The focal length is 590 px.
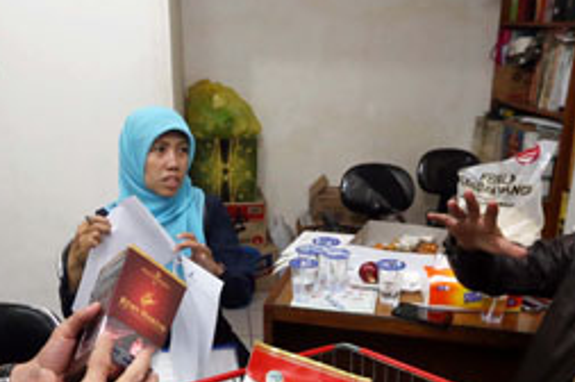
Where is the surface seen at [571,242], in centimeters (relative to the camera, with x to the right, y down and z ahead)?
(75, 15, 172)

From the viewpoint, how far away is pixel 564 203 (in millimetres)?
3078

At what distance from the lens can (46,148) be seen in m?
2.63

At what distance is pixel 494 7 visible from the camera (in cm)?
416

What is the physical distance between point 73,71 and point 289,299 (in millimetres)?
1513

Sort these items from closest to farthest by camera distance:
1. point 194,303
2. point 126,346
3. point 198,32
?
1. point 126,346
2. point 194,303
3. point 198,32

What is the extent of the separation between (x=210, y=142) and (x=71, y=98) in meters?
1.27

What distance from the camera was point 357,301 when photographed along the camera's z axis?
1761 mm

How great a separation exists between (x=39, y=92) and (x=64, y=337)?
189 centimetres

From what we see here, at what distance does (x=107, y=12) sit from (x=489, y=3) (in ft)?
8.61

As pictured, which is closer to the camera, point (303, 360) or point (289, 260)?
point (303, 360)

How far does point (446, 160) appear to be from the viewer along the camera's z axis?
11.7ft

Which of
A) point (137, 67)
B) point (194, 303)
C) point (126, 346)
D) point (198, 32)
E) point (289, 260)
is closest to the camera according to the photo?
point (126, 346)

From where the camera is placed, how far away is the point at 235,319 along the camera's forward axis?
340 cm

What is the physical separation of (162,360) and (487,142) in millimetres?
3180

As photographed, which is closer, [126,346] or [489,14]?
[126,346]

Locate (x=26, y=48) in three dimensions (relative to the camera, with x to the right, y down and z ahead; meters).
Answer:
(-1.17, -0.62, 2.54)

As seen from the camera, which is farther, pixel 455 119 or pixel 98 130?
pixel 455 119

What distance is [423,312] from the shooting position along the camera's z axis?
1670mm

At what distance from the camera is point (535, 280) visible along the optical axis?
1.66 metres

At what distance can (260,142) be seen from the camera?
4340mm

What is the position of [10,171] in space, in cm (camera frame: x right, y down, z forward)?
(-132, -9, 263)

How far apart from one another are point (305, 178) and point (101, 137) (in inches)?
81.0
